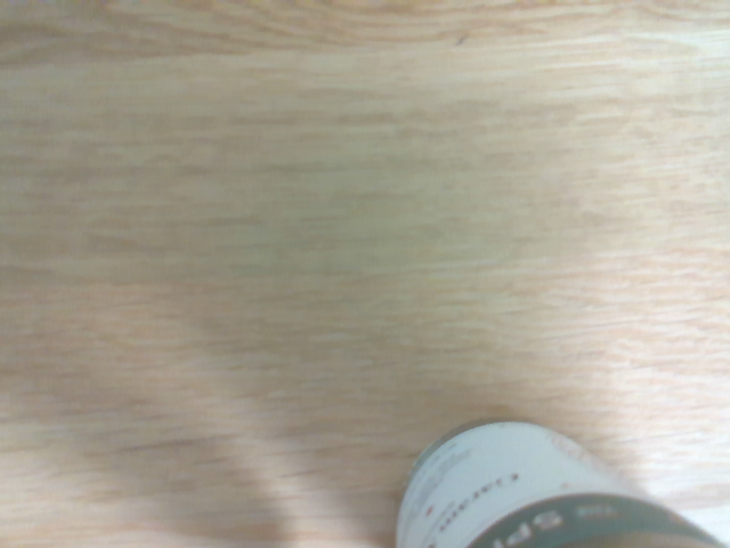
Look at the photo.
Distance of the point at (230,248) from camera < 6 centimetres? No
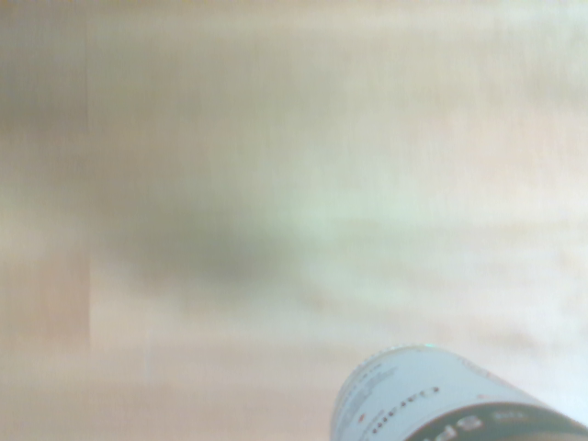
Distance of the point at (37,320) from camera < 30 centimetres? Yes
